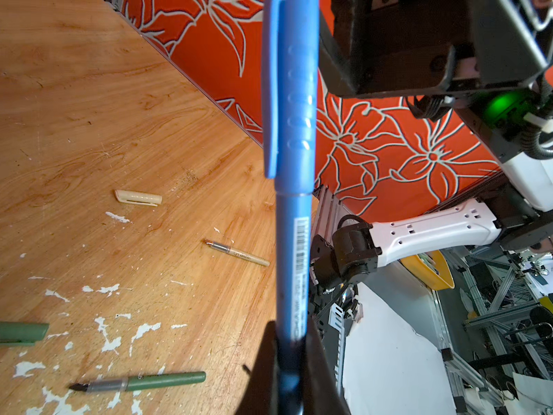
Input: Is the green pen @ <140, 383> nearer the camera than the spot at pixel <309, 63>, or is it the reverse?
Output: The spot at pixel <309, 63>
Input: depth of the tan cap @ <139, 198> relative to the blue pen cap @ <291, 90>, how much more
Use centimeters.
Output: 28.5 cm
Input: Say which is nearer to the lens: the spot at pixel <367, 189> or the spot at pixel <181, 196>.
Output: The spot at pixel <181, 196>
Input: What's the camera's distance to the tan pen @ <237, 254> in centimeters?
Output: 40.2 cm
Input: Estimate depth: the spot at pixel <294, 243>. Use centimeters.
Output: 7.5 cm
Input: What depth does the camera see the spot at pixel <64, 341> at in centimeters?
Output: 24.4 cm
